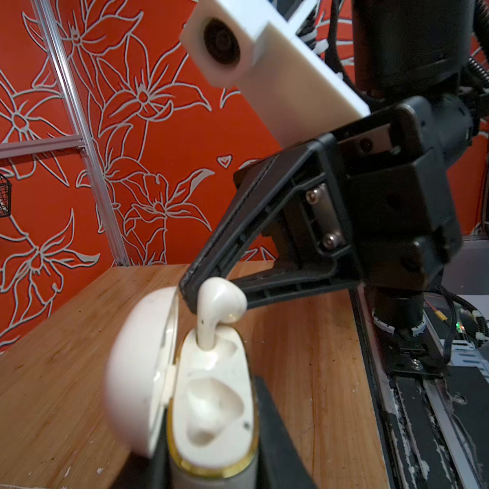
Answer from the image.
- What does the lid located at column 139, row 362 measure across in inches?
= 0.6
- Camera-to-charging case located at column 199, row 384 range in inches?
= 2.8
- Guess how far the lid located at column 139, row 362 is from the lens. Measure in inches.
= 2.6
